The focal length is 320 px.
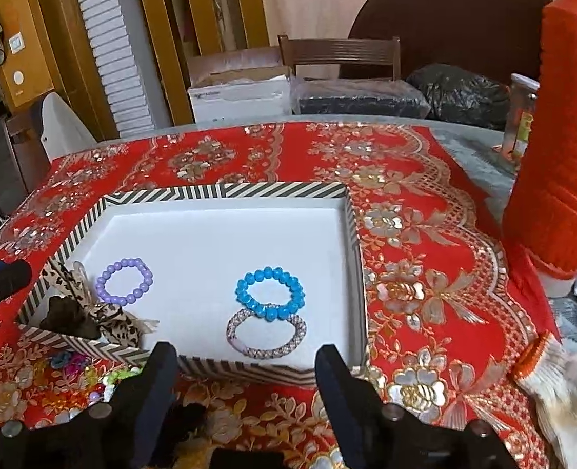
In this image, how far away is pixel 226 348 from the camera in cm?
23.9

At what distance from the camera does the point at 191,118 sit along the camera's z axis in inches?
45.94

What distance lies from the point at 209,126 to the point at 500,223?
58.5cm

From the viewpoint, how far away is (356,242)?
0.946 ft

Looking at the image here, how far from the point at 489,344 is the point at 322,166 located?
1.116 ft

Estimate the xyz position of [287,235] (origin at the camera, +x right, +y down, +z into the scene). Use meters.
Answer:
(-0.001, 0.001, 0.346)

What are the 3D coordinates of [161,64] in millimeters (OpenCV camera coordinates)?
(-453, -667, 1010)

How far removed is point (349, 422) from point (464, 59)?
4.265 ft

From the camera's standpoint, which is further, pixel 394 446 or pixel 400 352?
pixel 400 352

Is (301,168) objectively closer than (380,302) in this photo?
No

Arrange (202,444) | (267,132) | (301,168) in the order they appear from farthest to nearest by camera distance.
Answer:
(267,132)
(301,168)
(202,444)

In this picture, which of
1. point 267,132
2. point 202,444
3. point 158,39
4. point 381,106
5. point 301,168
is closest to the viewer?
point 202,444

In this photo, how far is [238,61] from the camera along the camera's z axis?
38.10 inches

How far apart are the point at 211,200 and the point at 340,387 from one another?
329 millimetres

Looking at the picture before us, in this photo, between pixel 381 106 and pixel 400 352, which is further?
pixel 381 106

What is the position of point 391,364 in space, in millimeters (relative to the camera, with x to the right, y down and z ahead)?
(84, 99, 224)

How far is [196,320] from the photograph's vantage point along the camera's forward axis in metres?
0.262

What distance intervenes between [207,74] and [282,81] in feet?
1.522

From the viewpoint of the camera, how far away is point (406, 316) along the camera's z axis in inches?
10.17

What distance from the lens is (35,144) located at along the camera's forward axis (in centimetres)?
100.2

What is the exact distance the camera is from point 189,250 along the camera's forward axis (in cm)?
33.7

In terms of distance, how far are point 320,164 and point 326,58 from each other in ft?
2.050

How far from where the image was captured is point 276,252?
326mm
